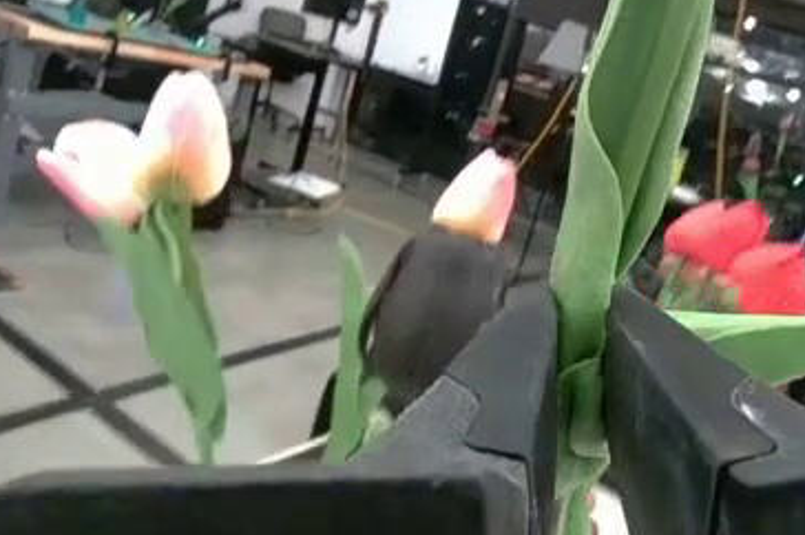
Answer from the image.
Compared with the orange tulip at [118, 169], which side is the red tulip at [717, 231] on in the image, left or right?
right
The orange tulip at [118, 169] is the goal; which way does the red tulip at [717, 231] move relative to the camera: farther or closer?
closer
